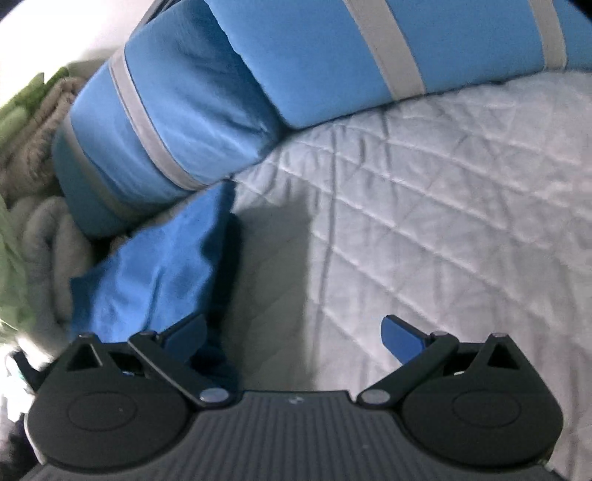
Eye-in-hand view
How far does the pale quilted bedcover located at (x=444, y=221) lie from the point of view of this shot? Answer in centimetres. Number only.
19.7
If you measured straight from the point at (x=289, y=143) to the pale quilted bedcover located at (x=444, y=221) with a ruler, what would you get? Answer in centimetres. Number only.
24.4
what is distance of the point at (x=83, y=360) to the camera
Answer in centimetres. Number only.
6.5
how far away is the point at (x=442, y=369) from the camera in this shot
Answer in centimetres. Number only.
7.2
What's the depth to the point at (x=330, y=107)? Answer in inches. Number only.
12.4
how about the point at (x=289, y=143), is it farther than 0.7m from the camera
No
